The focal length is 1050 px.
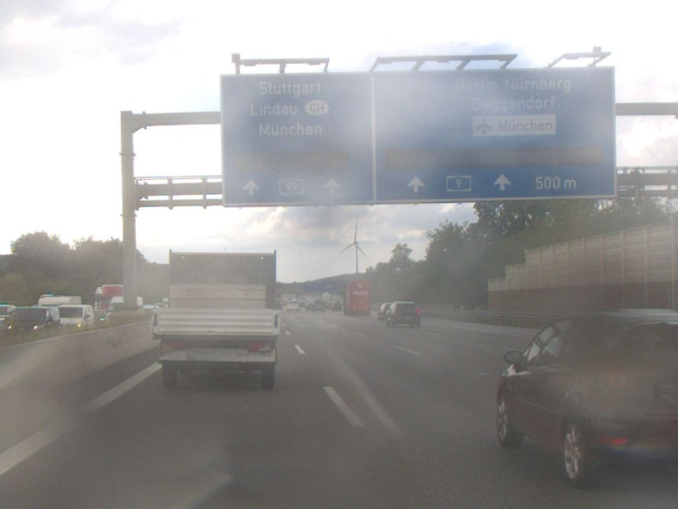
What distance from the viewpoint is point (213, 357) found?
15662 millimetres

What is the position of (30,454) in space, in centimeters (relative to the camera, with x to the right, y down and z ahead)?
(-310, 190, 1030)

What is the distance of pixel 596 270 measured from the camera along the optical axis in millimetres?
70177

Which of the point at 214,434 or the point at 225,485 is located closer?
the point at 225,485

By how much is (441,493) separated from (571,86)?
39909 millimetres

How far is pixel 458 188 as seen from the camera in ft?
151

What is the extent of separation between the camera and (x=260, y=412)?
14.8 m

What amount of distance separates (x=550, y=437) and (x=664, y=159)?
38.1 metres

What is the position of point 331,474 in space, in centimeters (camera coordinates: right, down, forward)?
(-7, 188, 937)

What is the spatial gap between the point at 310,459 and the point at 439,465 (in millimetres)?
1251

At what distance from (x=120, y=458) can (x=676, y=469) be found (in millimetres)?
5321

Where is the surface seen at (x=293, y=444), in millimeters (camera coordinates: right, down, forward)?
(-496, 1991, 11502)

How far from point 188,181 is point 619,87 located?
750 inches

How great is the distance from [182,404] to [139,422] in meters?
2.33

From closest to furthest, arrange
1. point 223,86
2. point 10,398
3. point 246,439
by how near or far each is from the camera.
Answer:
point 246,439 → point 10,398 → point 223,86

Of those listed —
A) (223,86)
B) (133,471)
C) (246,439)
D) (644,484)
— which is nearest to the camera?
(644,484)

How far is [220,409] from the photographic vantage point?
15.1 metres

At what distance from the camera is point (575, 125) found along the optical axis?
46411mm

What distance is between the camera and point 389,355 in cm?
3027

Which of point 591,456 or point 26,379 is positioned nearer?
point 591,456

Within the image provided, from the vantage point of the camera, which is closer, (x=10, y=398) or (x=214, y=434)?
(x=214, y=434)

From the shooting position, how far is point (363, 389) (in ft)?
62.3

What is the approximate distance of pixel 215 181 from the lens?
4530 cm
